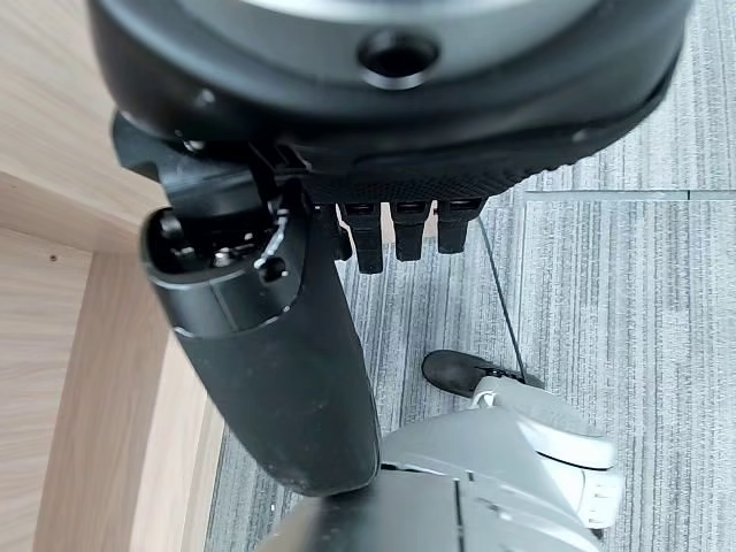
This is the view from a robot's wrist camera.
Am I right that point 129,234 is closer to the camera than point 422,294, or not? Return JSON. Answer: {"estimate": true}
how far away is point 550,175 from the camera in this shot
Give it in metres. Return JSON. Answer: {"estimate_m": 0.571}
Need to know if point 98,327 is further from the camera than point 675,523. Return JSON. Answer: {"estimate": true}
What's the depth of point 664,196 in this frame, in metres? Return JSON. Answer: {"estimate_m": 0.531}
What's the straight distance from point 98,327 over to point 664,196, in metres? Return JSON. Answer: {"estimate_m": 0.961}
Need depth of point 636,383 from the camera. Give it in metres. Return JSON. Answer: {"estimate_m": 0.504}
